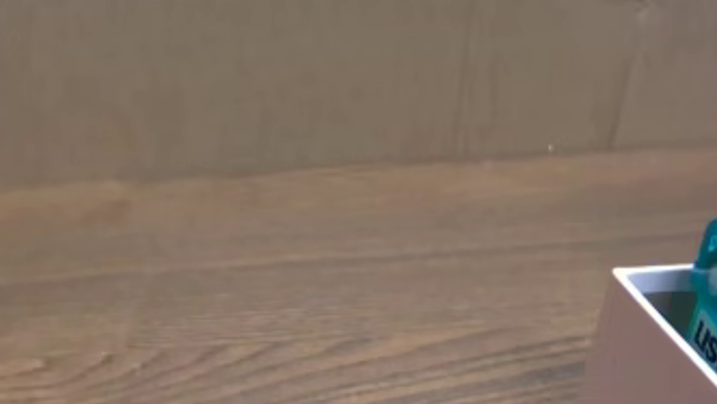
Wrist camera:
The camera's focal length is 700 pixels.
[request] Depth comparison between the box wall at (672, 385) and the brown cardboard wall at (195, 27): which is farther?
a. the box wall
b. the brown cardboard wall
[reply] b
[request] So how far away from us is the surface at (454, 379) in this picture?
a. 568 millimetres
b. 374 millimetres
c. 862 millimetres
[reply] b
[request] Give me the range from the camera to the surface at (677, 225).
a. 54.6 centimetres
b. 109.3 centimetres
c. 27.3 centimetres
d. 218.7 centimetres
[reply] a
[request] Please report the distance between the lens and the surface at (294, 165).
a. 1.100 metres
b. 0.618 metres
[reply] b
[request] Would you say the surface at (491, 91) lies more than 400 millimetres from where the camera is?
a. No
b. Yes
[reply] b
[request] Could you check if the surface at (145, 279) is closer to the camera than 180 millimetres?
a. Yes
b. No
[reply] b
